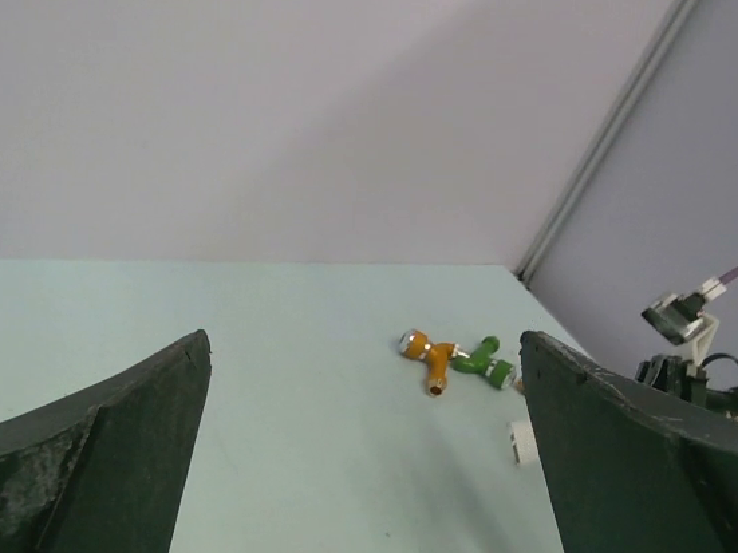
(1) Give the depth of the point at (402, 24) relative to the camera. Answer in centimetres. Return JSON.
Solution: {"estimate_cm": 66.5}
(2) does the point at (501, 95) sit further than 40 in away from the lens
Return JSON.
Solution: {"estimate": false}
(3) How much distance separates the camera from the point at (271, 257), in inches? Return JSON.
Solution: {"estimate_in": 32.1}
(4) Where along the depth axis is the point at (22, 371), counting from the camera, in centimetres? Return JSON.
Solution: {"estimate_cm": 53.0}
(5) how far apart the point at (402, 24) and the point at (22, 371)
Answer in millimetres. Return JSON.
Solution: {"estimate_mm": 591}
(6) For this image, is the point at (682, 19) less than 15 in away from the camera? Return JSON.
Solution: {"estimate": false}
